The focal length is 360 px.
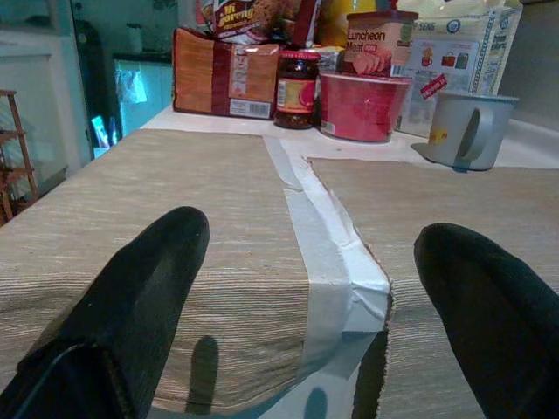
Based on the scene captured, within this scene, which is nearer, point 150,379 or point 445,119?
point 150,379

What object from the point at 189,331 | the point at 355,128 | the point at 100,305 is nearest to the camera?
the point at 100,305

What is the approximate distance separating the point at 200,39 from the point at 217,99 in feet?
0.29

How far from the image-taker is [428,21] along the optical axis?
0.49 m

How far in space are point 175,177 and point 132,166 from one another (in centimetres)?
5.0

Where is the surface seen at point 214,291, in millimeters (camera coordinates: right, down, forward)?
(-35, 42, 181)

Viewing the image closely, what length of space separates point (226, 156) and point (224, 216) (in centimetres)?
14.6

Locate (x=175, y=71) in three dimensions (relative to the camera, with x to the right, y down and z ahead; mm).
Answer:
(-167, -217, 552)

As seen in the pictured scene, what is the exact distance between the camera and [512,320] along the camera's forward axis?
65 millimetres

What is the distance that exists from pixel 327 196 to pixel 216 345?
15.5 centimetres

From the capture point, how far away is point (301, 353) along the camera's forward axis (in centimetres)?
20.8

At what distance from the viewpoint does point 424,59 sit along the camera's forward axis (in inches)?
20.24

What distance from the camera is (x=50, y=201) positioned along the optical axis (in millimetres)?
241

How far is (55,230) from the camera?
20.7 centimetres

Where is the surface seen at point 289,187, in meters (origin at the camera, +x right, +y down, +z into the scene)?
(0.006, -0.019, 0.311)

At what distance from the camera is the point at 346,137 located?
0.49 metres

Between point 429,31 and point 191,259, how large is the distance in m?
0.53

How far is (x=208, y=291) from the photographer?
0.18 metres

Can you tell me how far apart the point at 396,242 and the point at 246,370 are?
4.89 inches

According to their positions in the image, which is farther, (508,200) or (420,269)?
(508,200)

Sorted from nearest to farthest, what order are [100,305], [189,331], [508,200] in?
[100,305] → [189,331] → [508,200]

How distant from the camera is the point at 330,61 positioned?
548mm
